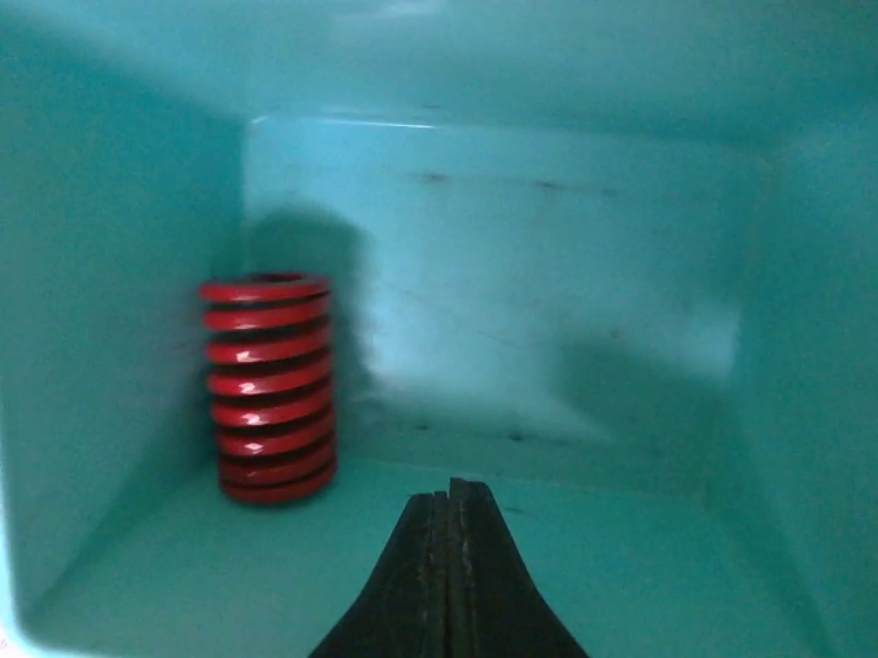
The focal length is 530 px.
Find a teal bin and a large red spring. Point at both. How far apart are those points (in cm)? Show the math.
Teal bin: at (586, 218), depth ~ 13.8 cm
Large red spring: at (269, 350), depth ~ 13.2 cm
Offset across the image ~ 8.7 cm
Depth offset = 13.8 - 13.2 = 0.6 cm
Straight-line distance = sqrt(offset across the image**2 + depth offset**2) = sqrt(8.7**2 + 0.6**2) = 8.7 cm
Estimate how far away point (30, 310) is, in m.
0.100
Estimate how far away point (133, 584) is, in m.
0.115
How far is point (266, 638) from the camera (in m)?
0.107
